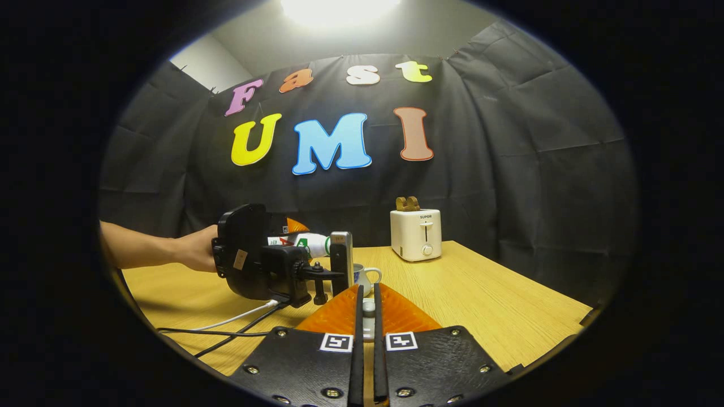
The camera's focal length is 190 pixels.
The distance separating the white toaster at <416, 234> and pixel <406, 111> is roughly 65.1 cm.
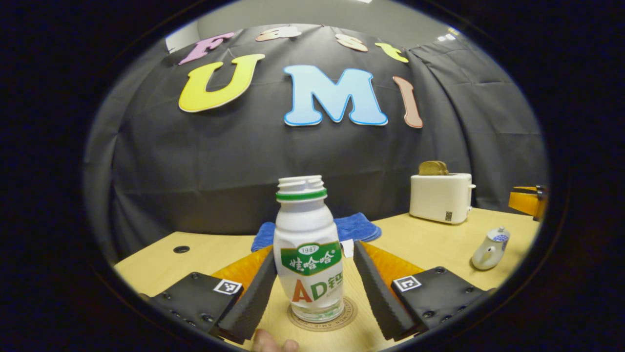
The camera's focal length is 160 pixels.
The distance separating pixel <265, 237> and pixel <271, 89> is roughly 51.2 cm.
